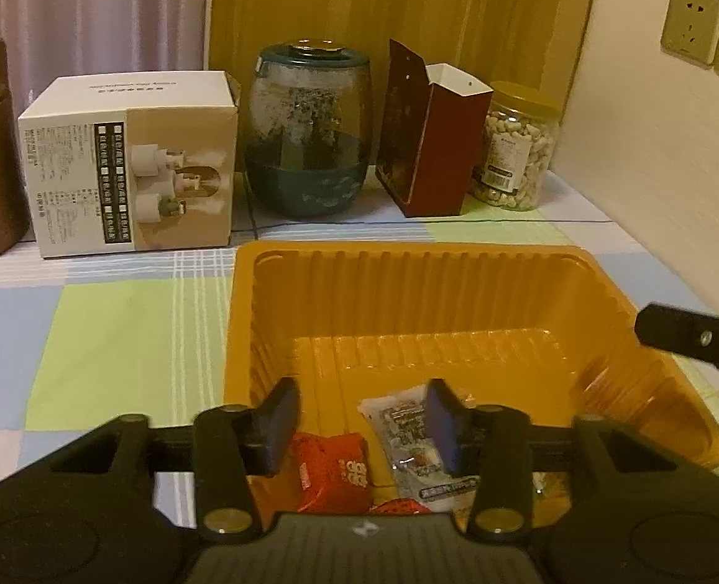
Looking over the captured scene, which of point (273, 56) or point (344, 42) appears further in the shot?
point (344, 42)

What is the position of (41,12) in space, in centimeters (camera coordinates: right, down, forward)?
(-86.6, -74.3, 86.0)

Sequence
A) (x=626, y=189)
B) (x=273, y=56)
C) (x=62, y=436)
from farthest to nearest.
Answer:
(x=626, y=189) > (x=273, y=56) > (x=62, y=436)

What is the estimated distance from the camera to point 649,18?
42.6cm

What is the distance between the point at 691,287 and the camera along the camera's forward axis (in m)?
0.448

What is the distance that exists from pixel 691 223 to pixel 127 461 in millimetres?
576

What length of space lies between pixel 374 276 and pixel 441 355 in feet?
0.247

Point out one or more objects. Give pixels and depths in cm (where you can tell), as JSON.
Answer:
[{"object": "orange tray", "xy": [501, 279], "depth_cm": 33.5}, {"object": "red snack packet", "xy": [329, 469], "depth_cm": 22.0}, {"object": "clear sachet", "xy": [411, 441]}]

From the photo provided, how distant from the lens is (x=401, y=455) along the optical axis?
0.771ft

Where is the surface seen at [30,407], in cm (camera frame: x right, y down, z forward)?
(-20.9, 7.5, 23.4)

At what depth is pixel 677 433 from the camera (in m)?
0.225

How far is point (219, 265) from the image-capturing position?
0.380 meters

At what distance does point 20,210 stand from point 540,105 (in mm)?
550

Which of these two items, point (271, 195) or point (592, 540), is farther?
point (271, 195)

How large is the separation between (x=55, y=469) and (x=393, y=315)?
0.275 m

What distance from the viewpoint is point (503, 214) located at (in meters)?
0.517

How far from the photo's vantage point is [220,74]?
0.401 m

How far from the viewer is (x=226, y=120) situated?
1.089ft
